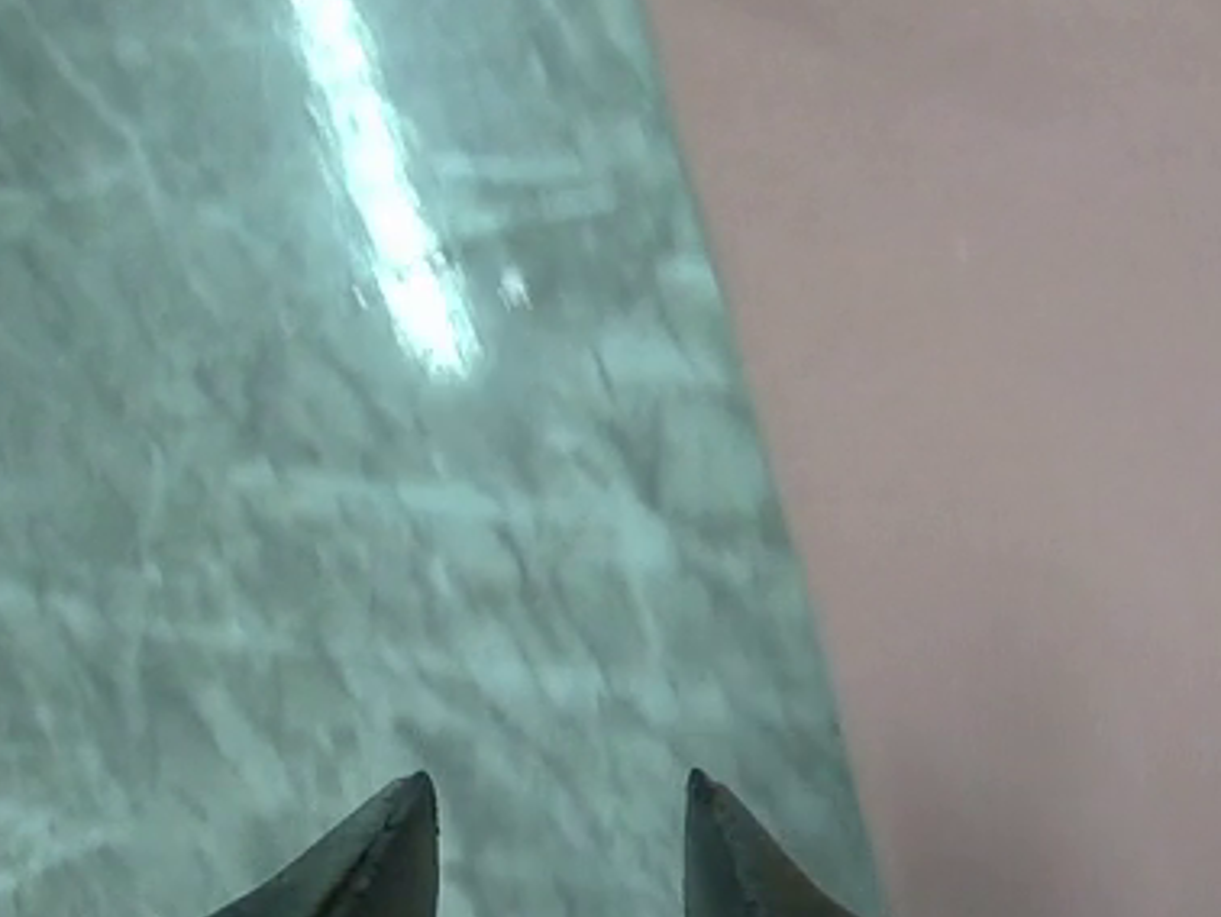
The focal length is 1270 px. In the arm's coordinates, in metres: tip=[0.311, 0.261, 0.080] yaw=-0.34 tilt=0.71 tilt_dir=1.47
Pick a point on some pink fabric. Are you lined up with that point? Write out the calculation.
Pink fabric: at (1161, 224)
Spot straight below the gripper: (654, 688)
Error right in the image ≈ 0.073 m
Error up in the image ≈ 0.072 m
Image right, in the arm's axes = (cos(yaw), sin(yaw)) = (cos(-0.34), sin(-0.34)) = (0.943, -0.333)
Image up, in the arm's axes = (-sin(yaw), cos(yaw)) = (0.333, 0.943)
Move = error right × image right + error up × image up = 0.073 × (0.943, -0.333) + 0.072 × (0.333, 0.943) = (0.093, 0.044) m
New position = tip + move = (0.311, 0.261) + (0.093, 0.044) = (0.404, 0.305) m
Length of the move = √(0.093² + 0.044²) = 0.103 m
Lined up (within 0.02 m)? 0.103 ≥ 0.02, so no
